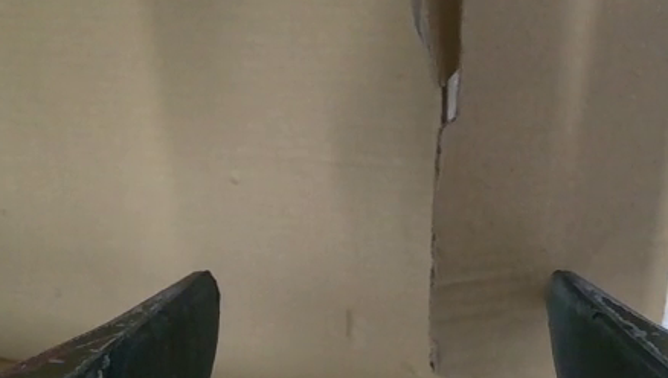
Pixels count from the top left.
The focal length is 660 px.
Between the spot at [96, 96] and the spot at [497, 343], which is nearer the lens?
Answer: The spot at [497, 343]
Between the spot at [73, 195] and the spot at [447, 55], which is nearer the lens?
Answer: The spot at [447, 55]
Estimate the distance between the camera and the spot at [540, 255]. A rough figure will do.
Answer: About 14 cm
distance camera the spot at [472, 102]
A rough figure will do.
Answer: About 13 cm
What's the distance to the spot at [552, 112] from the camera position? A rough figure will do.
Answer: About 13 cm
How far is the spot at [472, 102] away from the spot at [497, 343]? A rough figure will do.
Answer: About 6 cm
